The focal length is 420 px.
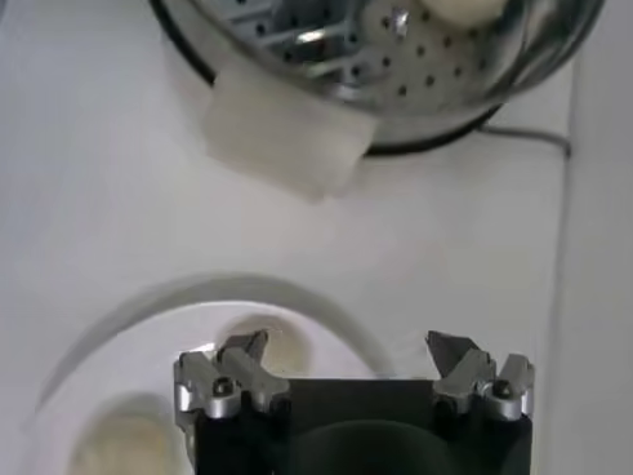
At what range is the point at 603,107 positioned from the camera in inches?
18.79

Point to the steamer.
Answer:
[402, 58]

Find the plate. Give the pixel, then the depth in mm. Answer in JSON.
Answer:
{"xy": [146, 327], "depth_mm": 339}

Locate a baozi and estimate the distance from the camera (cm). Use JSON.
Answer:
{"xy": [125, 444], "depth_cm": 33.7}

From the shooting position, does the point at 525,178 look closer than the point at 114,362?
No

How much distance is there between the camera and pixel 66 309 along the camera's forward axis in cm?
35.1

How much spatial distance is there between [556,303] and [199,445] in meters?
0.42

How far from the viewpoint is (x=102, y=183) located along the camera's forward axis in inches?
14.58

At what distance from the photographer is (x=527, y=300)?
42.8 centimetres

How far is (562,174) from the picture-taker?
45.8 centimetres

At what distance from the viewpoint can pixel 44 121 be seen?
14.59 inches

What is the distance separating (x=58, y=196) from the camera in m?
0.36

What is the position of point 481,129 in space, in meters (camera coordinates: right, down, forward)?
(0.177, -0.115, 0.447)

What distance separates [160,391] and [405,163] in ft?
1.00

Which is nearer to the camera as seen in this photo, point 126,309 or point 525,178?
point 126,309

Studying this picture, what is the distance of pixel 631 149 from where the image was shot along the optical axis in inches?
18.71

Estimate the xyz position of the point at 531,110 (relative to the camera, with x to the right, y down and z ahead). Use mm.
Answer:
(240, -141, 462)

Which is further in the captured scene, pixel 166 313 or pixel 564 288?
pixel 564 288

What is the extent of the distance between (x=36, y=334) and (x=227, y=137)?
224mm

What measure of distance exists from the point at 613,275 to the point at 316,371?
1.116ft
